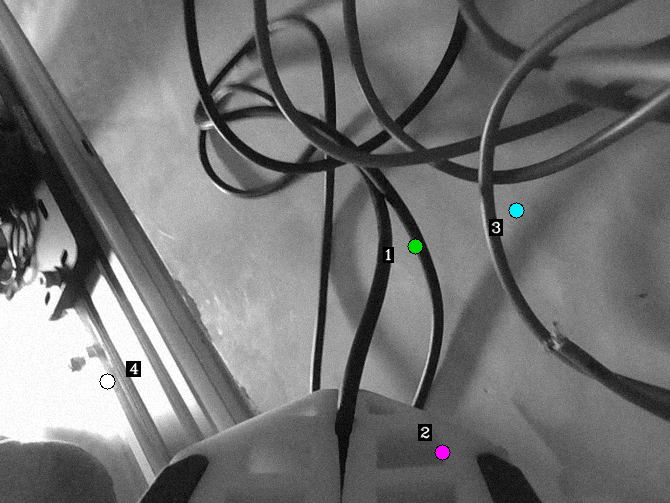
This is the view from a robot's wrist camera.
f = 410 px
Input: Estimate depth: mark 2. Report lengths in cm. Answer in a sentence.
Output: That's 6.5 centimeters.
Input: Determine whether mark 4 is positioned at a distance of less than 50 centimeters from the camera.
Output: yep
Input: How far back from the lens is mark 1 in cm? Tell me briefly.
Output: Roughly 10.8 centimeters from the viewpoint.
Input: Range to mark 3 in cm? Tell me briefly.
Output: Somewhere near 10.0 centimeters.
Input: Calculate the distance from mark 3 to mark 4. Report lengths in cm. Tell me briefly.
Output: Best guess: 22.1 centimeters.
